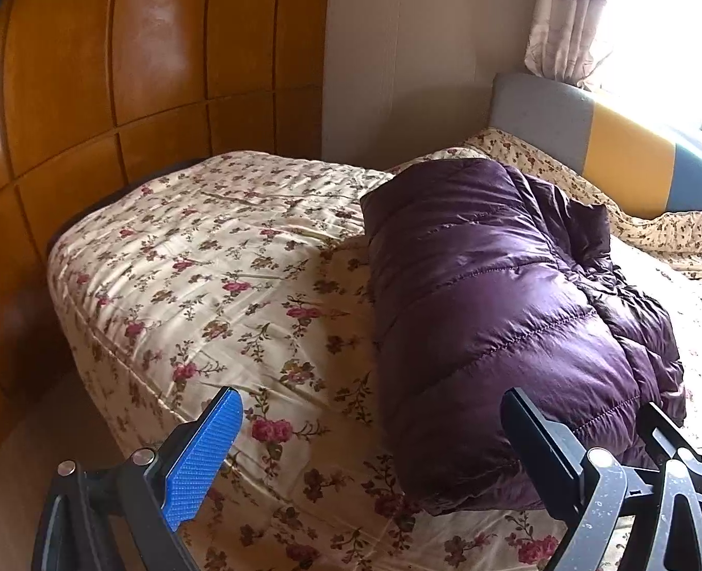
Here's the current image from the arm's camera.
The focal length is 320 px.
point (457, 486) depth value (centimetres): 11.6
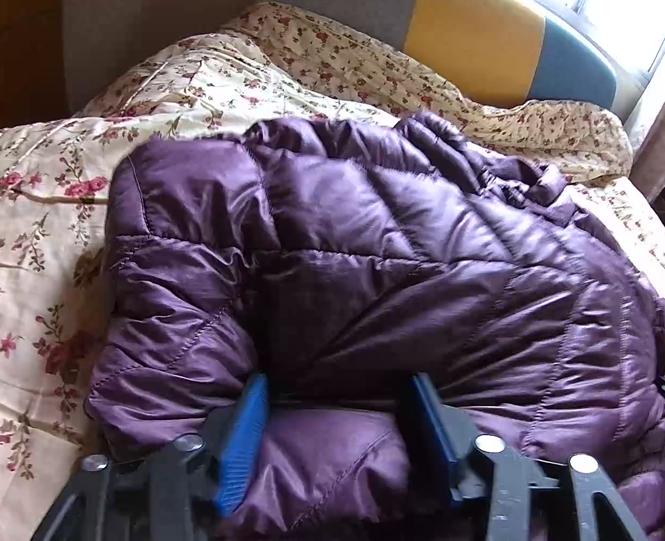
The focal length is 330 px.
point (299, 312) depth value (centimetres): 11.5
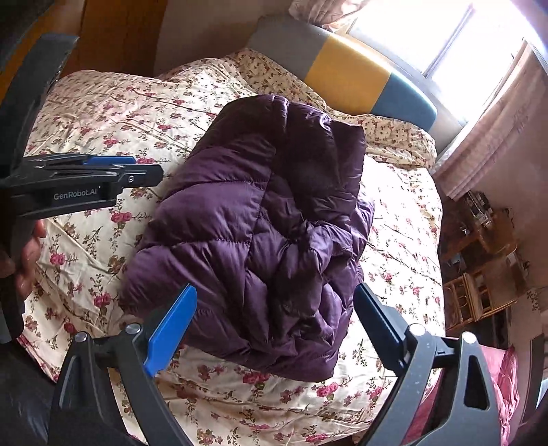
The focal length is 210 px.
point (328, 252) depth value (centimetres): 16.3
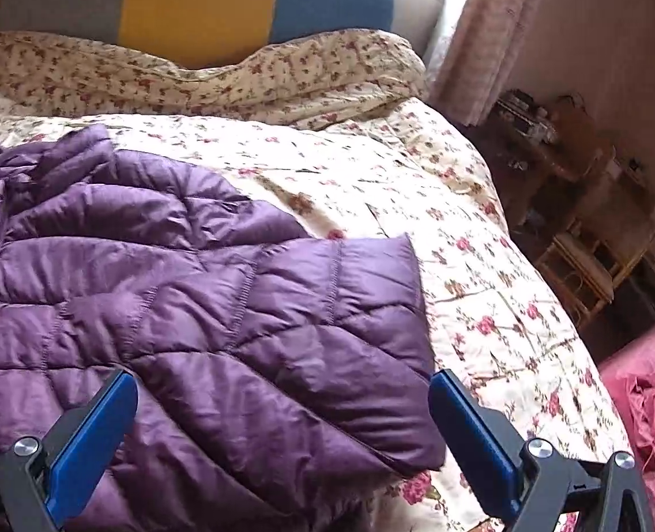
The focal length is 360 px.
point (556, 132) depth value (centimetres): 144.3
